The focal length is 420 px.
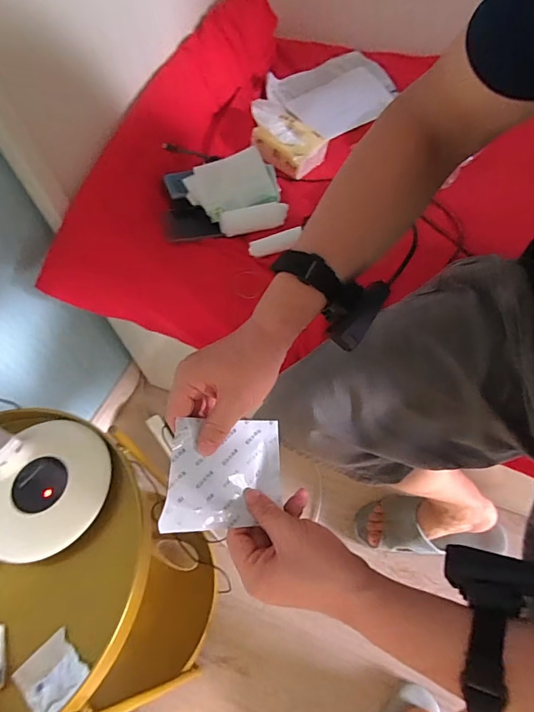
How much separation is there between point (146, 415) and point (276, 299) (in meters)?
0.821

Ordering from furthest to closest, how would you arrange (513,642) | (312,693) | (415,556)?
(415,556) → (312,693) → (513,642)

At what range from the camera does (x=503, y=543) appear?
0.798 metres

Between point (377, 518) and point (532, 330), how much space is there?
1.791 feet

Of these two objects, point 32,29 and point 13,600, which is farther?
point 32,29

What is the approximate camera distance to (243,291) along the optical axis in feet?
2.344

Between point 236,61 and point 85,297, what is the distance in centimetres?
68.5

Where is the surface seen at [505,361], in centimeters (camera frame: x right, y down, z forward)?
(28.6, 0.7, 50.2)

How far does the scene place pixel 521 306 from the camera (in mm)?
503

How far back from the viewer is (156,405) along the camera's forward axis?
3.554 ft

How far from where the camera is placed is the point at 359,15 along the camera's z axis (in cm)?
98.4

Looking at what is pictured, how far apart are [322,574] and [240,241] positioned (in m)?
0.561

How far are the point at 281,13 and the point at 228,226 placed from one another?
632mm

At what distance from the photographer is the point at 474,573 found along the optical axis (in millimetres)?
330

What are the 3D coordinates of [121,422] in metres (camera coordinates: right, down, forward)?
(-0.388, 0.177, 1.117)

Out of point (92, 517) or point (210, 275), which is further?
point (210, 275)

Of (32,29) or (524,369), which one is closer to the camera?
(524,369)

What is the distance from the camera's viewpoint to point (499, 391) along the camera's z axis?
20.22 inches

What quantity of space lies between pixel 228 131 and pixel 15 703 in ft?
3.203

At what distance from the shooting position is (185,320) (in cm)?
71.1

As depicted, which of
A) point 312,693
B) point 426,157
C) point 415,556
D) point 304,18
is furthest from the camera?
point 304,18

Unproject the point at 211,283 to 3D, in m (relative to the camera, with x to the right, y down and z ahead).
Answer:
(-0.095, -0.123, 0.712)

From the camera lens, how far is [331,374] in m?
0.536
